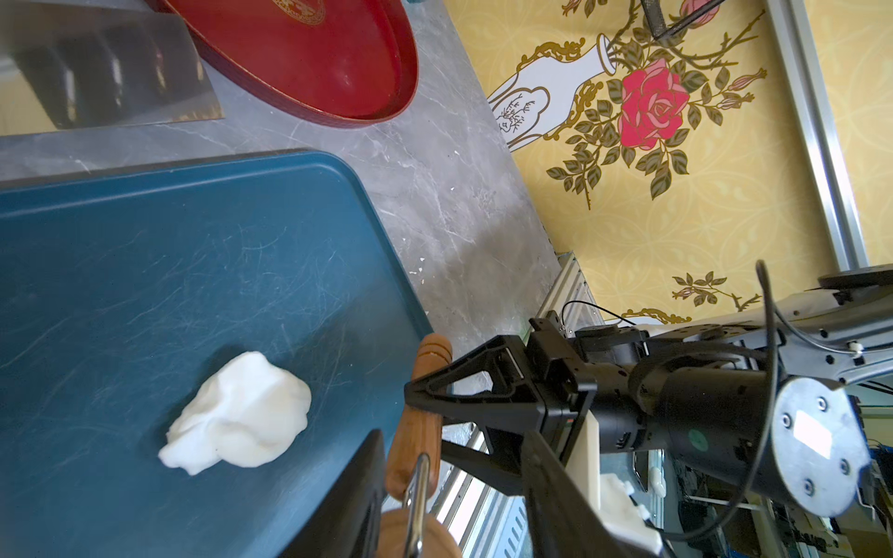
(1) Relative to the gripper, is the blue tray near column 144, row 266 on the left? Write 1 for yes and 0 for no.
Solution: 1
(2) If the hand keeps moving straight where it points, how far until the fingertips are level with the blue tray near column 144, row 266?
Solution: 0.108 meters
